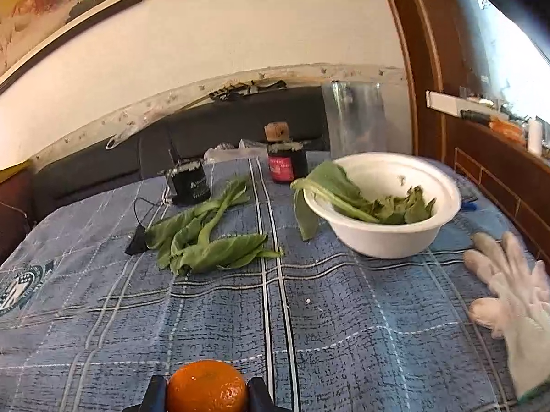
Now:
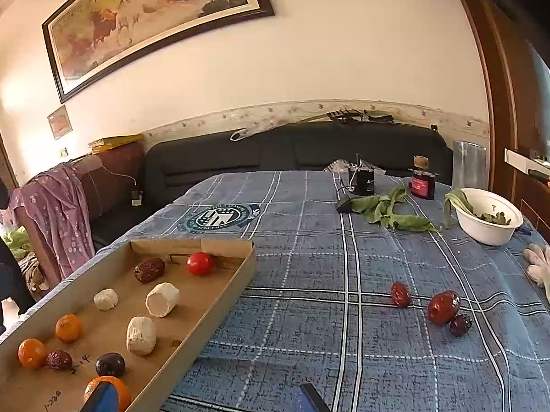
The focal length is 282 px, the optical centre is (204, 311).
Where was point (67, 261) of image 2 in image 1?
out of view
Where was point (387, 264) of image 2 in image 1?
[125, 379]
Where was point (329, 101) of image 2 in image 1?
[211, 80]
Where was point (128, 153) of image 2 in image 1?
[18, 184]
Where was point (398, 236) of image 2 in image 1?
[189, 292]
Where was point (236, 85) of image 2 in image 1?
[110, 87]
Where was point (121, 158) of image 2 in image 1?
[12, 191]
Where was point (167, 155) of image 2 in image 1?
[53, 178]
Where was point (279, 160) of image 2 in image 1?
[158, 159]
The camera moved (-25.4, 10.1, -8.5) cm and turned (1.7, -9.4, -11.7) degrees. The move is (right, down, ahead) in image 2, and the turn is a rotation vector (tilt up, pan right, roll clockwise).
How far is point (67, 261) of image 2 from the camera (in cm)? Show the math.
Match in image 1: out of view, so can't triangulate
Depth ≈ 145.0 cm
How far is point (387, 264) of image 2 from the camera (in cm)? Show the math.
Match in image 1: (125, 379)
Lens distortion: too large to triangulate
Depth ≈ 28.7 cm
